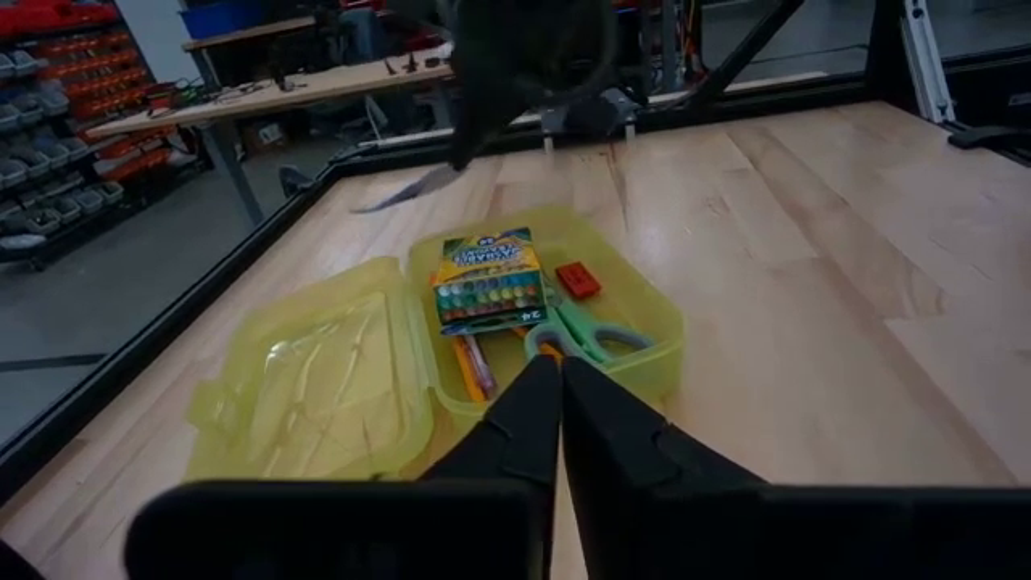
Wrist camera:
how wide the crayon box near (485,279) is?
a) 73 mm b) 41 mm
a

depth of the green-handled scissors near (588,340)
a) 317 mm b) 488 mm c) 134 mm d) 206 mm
a

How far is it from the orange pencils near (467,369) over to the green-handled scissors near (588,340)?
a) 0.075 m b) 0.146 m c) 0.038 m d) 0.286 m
a

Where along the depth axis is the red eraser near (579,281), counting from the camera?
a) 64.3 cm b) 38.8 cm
b

